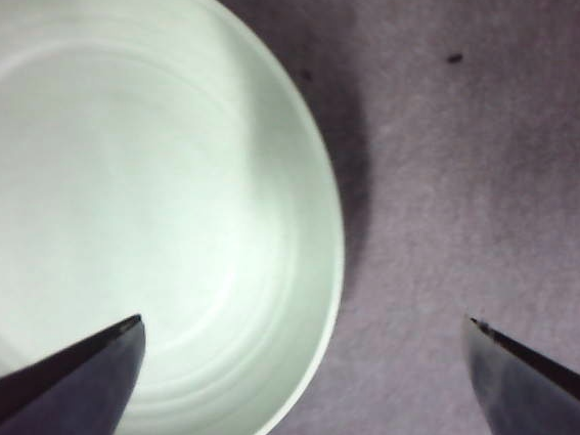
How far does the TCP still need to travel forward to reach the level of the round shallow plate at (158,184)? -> Approximately 7.2 centimeters.
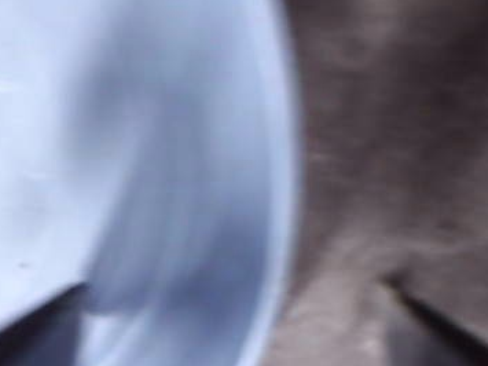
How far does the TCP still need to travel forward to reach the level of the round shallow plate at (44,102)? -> Approximately 0.6 centimeters.
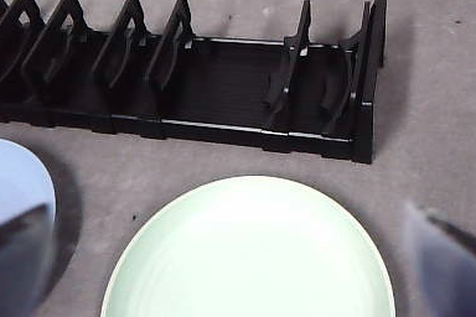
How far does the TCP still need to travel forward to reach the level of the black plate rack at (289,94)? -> Approximately 32.4 centimeters.
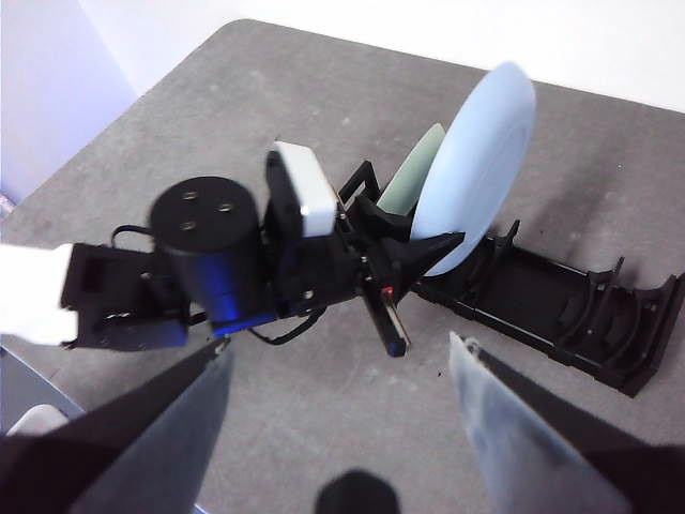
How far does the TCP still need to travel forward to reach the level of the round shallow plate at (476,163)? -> Approximately 24.3 centimeters.
